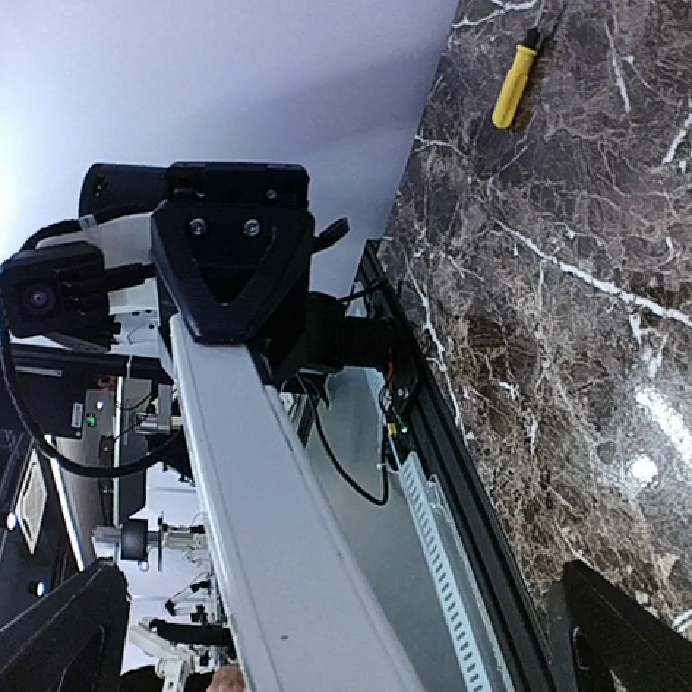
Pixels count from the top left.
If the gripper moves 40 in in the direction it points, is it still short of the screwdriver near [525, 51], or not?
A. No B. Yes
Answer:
A. No
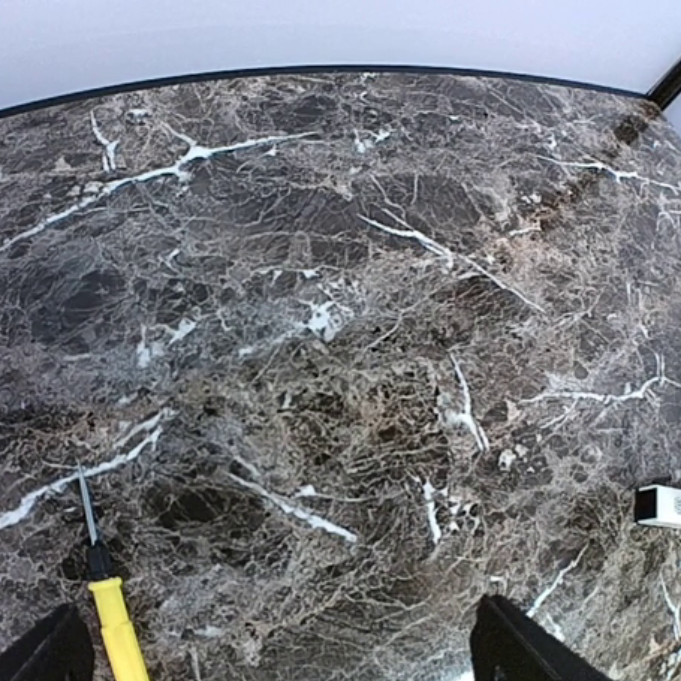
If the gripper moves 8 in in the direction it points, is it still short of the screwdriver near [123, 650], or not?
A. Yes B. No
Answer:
B. No
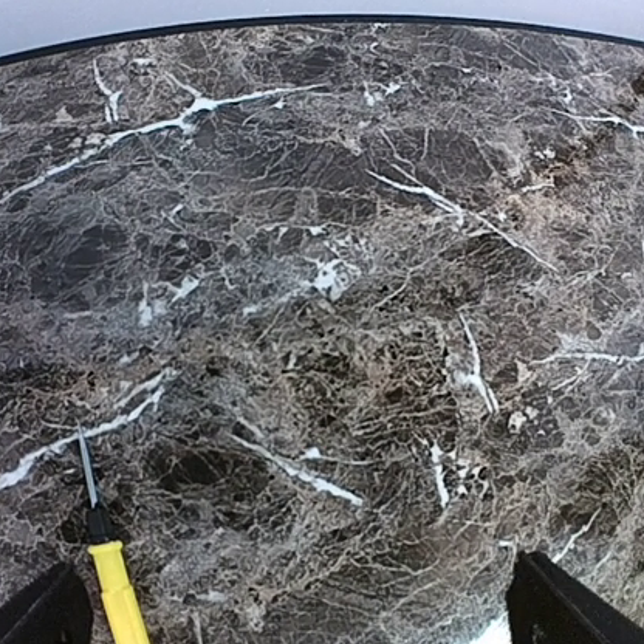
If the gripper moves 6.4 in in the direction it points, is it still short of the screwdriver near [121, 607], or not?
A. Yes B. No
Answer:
B. No
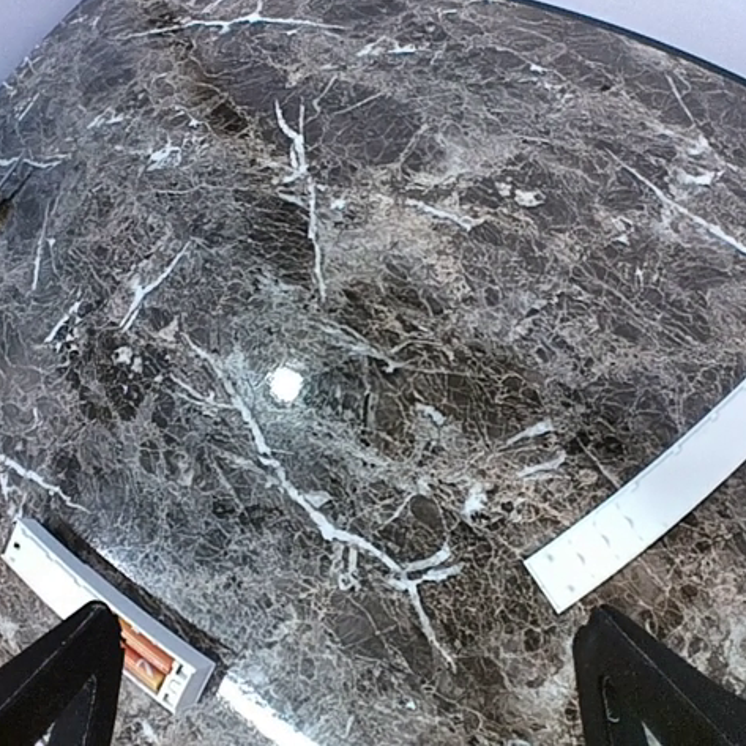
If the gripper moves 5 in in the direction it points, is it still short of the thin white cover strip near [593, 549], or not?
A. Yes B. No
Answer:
B. No
